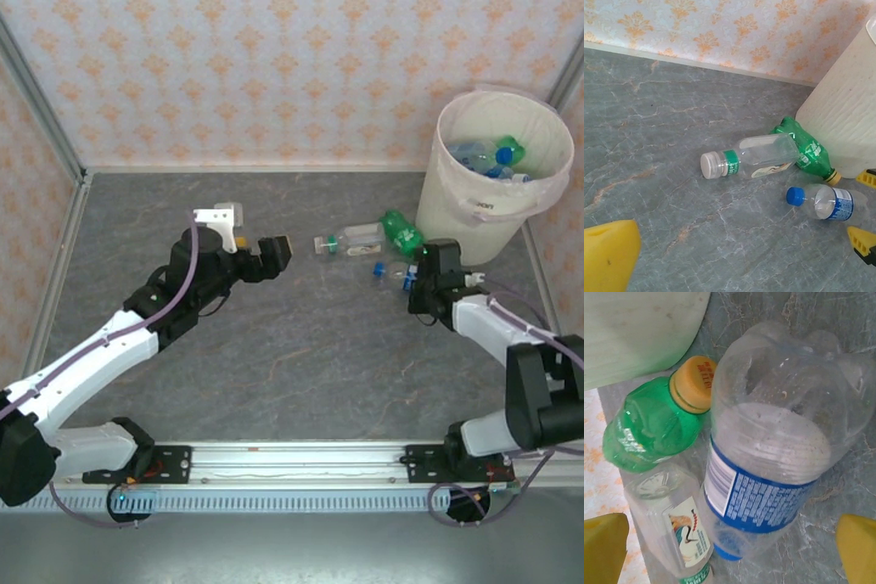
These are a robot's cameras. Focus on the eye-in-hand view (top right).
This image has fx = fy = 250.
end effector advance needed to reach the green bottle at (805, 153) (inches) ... 13.6
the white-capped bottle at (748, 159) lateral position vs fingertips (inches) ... left: 0.8
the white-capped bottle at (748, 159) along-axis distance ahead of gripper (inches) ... 10.8
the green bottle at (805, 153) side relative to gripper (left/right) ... right
